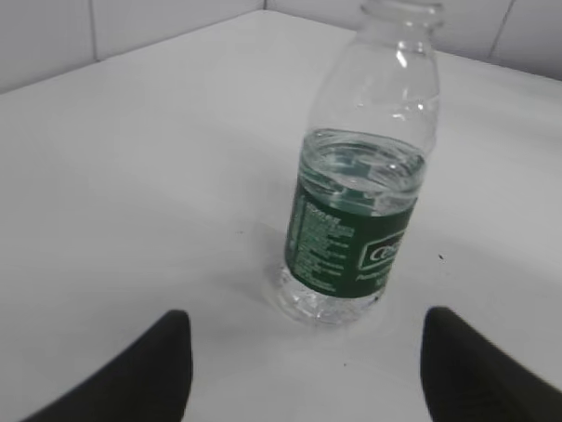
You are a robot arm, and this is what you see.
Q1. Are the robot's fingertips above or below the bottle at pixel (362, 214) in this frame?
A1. In the frame, the robot's fingertips are below the bottle at pixel (362, 214).

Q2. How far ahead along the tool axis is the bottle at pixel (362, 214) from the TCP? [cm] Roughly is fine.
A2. Moving straight along its axis, the tool tip reaches the level of the bottle at pixel (362, 214) after 9 centimetres.

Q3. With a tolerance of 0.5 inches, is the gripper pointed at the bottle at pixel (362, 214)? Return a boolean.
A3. False

